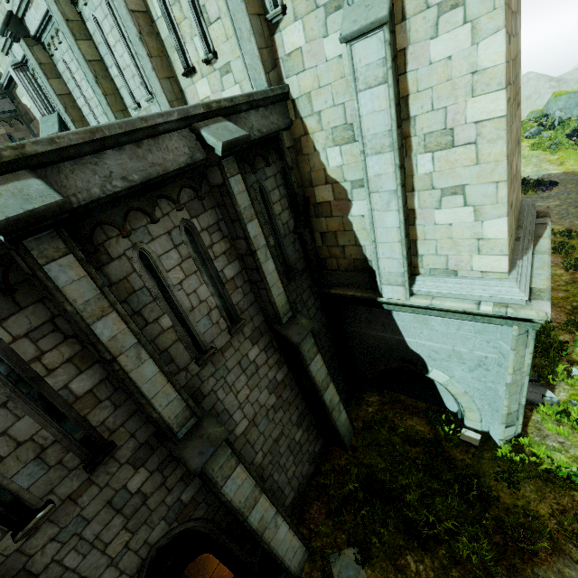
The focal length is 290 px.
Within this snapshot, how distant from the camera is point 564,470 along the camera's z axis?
7238 mm

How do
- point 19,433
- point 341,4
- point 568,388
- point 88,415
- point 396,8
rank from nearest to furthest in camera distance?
point 19,433 < point 88,415 < point 396,8 < point 341,4 < point 568,388

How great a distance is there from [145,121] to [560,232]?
2090cm

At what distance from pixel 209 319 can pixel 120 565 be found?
4355 mm

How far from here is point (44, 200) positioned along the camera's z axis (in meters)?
3.17

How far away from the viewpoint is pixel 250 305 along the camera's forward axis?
22.5 ft

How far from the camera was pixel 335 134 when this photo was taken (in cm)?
659

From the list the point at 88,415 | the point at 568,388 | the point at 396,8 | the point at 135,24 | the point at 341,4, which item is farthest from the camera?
the point at 568,388

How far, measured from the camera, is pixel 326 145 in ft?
22.5

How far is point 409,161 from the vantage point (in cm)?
598

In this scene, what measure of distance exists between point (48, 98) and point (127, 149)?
13.7 meters

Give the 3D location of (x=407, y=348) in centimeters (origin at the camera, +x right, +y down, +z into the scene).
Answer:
(346, 173, 843)

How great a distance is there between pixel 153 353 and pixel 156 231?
2.04 m

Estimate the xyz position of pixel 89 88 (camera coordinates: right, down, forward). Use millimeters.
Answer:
(-7520, -7555, 10914)

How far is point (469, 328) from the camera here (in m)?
6.94

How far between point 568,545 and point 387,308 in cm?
629

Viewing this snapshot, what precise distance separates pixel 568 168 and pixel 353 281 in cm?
2688

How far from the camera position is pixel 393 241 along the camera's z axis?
6539 millimetres

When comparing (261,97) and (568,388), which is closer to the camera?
(261,97)

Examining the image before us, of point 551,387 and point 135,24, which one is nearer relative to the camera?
point 135,24

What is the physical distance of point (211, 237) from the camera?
19.1ft

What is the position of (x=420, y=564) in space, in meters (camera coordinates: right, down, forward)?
(3.06, 6.40, 6.73)

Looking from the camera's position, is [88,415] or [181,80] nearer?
[88,415]
